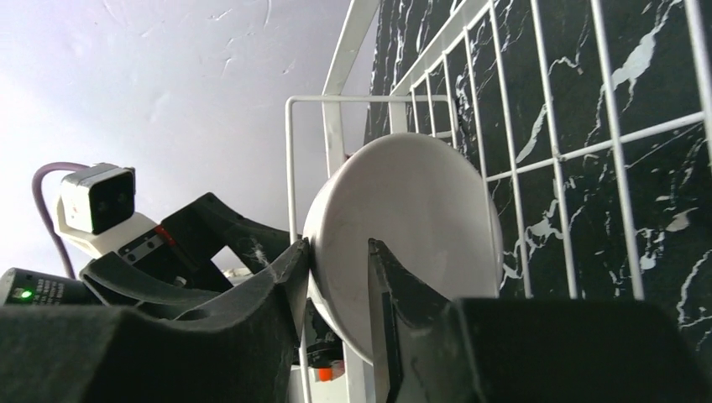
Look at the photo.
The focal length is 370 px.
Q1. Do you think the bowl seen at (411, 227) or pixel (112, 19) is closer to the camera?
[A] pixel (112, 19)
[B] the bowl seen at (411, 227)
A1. [B]

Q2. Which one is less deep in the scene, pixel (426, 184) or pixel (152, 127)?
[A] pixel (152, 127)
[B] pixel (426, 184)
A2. [B]

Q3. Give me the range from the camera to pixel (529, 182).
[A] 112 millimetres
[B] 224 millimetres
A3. [B]

